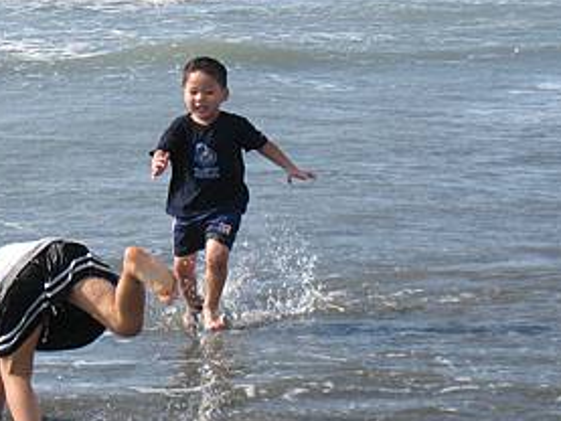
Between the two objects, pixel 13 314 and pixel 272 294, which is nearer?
pixel 13 314

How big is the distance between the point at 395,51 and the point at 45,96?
5.05 metres

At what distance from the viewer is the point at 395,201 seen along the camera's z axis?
31.8ft

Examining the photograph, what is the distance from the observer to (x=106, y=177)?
10523 millimetres

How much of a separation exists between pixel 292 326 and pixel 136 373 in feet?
3.15

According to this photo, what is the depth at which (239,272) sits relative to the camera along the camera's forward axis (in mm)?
8218

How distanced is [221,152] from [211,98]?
289 mm

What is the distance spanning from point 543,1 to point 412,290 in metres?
18.6

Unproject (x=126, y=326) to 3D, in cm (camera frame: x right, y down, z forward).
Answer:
(-55, 41, 544)

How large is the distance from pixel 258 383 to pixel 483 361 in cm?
97

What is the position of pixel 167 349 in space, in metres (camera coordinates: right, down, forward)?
(-0.51, 0.62, 6.89)

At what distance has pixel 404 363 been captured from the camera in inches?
256

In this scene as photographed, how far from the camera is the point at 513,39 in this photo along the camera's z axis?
1953 centimetres

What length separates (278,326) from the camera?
7.21 m

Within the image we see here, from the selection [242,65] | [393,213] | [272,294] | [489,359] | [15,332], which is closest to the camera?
[15,332]

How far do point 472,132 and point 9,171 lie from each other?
3.82 m

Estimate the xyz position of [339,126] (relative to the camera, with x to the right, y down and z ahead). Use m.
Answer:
(0.49, -0.70, 12.92)

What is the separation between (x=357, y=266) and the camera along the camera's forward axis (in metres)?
8.22

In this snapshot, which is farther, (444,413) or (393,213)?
(393,213)

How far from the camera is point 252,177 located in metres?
10.9

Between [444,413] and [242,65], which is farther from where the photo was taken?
[242,65]

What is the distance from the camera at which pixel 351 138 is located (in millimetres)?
12231

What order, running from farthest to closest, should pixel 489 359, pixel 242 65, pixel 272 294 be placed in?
pixel 242 65
pixel 272 294
pixel 489 359
